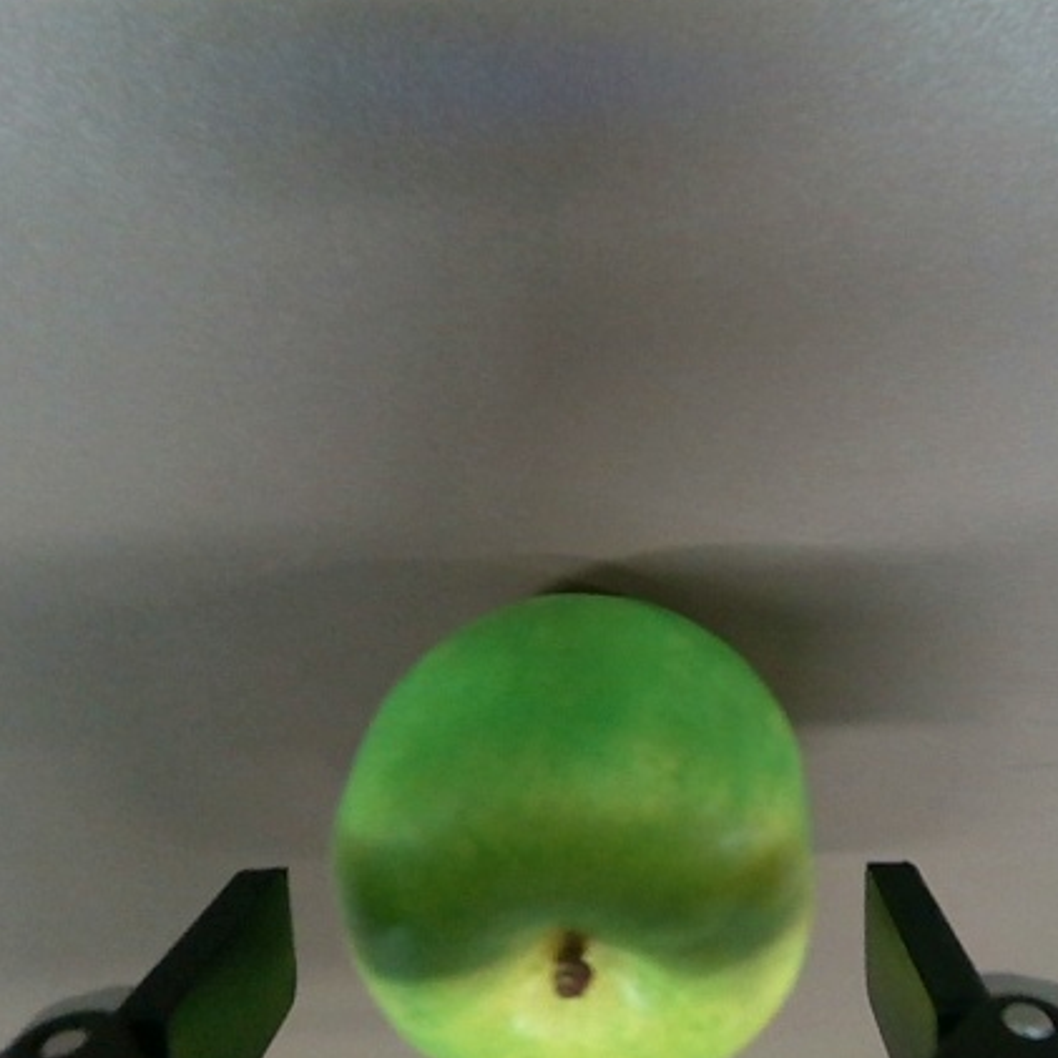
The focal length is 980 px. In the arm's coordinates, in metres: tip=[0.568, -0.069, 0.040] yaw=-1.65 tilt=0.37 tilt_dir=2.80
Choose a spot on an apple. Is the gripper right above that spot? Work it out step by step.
Apple: at (574, 853)
Going straight down, the gripper lands at: (580, 883)
Gap right in the image ≈ 0.001 m
Gap up in the image ≈ 0.019 m
Image right, in the arm's axes = (cos(yaw), sin(yaw)) = (cos(-1.65), sin(-1.65)) = (-0.079, -0.997)
Image up, in the arm's axes = (-sin(yaw), cos(yaw)) = (0.997, -0.079)
Move = gap right · image right + gap up · image up = 0.001 · (-0.079, -0.997) + 0.019 · (0.997, -0.079) = (0.019, -0.002) m
Target = tip + move = (0.568, -0.069) + (0.019, -0.002) = (0.587, -0.071) m
Distance to move = √(0.019² + (-0.002)²) = 0.019 m
Lined up (within 0.02 m)? 0.019 < 0.02, so yes
